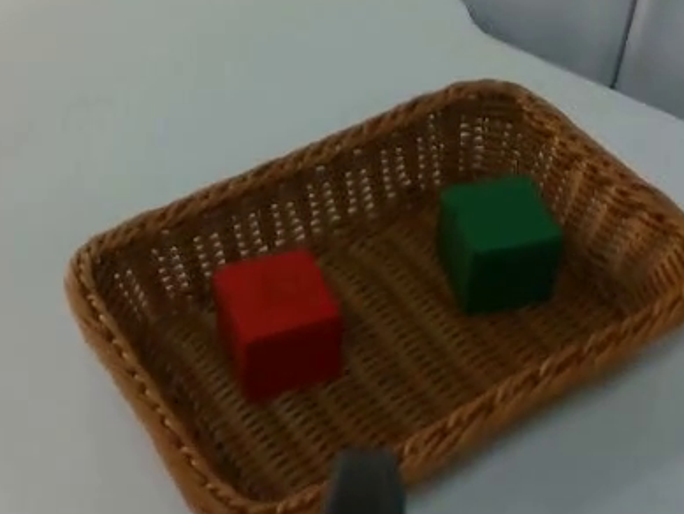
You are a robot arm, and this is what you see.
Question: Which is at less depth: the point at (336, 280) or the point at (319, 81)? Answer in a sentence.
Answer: The point at (336, 280) is the nearer one.

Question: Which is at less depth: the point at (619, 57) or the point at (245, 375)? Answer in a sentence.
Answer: The point at (245, 375) is the nearer one.

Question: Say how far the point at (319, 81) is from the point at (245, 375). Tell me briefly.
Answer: Somewhere around 27.7 cm.

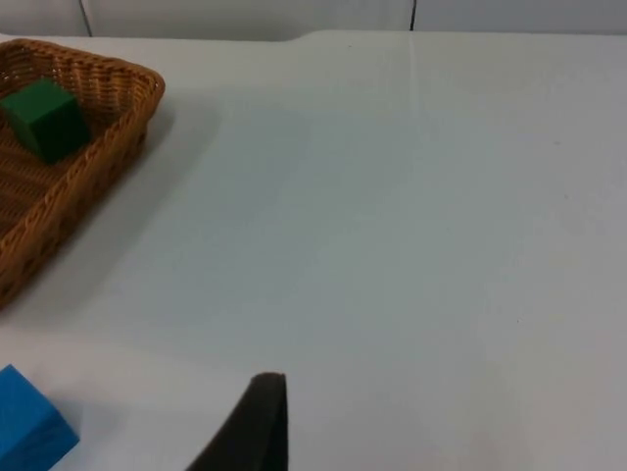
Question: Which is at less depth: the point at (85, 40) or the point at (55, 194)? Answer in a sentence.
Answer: The point at (55, 194) is the nearer one.

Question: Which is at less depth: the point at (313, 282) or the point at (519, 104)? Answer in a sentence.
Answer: The point at (313, 282) is the nearer one.

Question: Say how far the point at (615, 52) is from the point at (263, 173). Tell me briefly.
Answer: Somewhere around 44.1 cm.

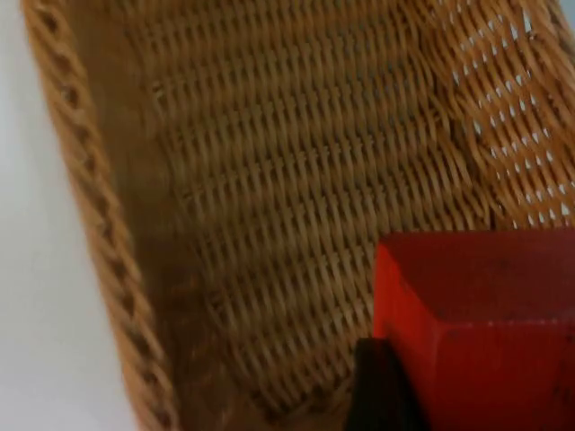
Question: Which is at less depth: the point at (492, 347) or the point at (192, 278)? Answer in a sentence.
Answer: The point at (492, 347) is the nearer one.

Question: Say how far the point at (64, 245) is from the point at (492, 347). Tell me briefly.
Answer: Somewhere around 19.7 cm.

